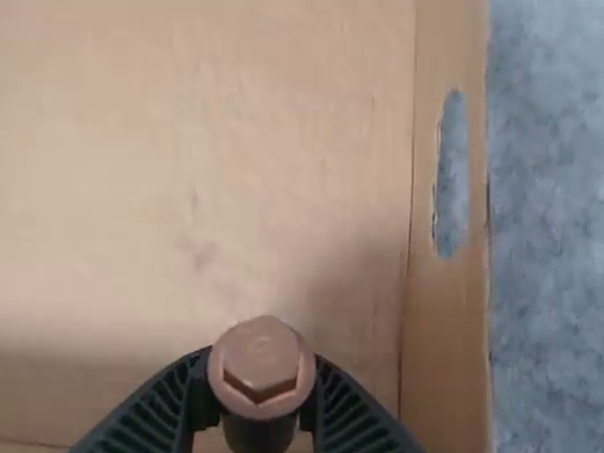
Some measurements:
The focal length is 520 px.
**The copper bolt — how wide is it in reality? Report lengths in cm. A rough figure will do. Say it as you would aloud.**
Two centimetres.

**Say which is nearer to the lens: the cardboard box or the copper bolt.**
The copper bolt.

